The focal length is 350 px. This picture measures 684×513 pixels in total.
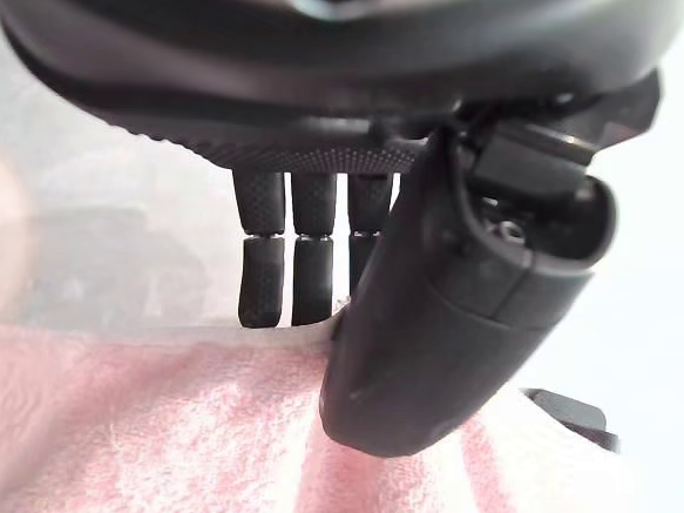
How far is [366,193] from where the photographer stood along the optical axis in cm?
13.1

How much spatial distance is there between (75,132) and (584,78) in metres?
0.432

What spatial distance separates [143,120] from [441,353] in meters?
0.062

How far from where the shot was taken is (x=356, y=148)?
6.8 centimetres

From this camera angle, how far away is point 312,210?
145 mm

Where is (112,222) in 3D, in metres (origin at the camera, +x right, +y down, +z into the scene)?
(-0.206, -0.030, 0.321)

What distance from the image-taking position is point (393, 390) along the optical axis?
0.071m

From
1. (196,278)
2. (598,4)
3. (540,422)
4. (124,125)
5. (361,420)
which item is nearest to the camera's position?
(598,4)

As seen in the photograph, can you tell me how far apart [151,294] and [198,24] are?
30.3cm

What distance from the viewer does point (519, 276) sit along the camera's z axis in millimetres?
48

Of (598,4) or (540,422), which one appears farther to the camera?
(540,422)

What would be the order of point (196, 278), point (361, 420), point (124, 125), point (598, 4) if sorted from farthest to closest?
point (196, 278) > point (361, 420) > point (124, 125) > point (598, 4)

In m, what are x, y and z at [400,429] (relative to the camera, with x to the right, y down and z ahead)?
(0.013, 0.038, 0.076)

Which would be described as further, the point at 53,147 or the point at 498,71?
the point at 53,147

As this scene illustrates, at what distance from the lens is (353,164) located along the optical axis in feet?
0.296

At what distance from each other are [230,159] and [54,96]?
0.402 m

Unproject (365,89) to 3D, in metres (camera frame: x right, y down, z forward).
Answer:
(0.003, -0.021, 0.045)

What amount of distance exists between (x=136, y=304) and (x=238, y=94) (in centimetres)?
30.2

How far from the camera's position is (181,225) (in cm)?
32.3

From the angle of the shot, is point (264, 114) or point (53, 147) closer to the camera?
point (264, 114)

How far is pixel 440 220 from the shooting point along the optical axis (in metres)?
0.052

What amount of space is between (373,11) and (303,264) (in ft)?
0.387

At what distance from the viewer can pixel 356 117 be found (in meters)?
0.055
